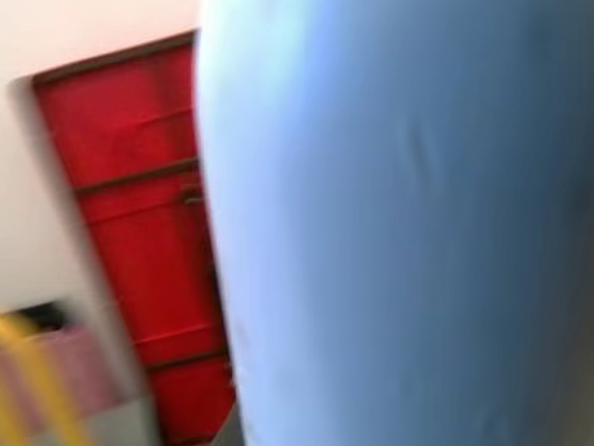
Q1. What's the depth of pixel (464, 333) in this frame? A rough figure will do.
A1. 0.05m.

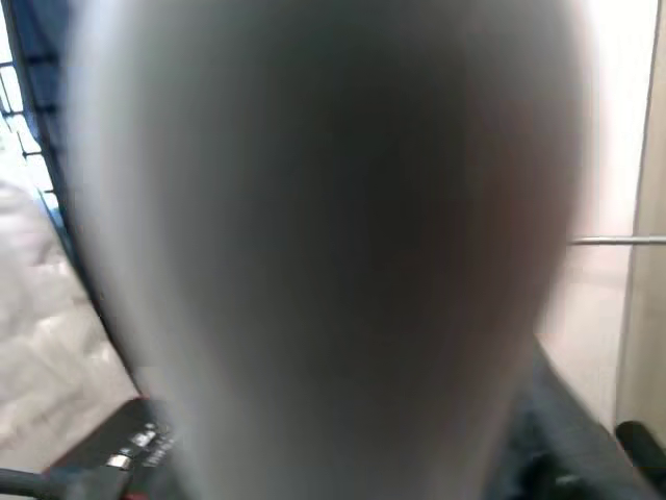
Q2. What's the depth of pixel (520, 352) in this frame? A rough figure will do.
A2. 0.07m.

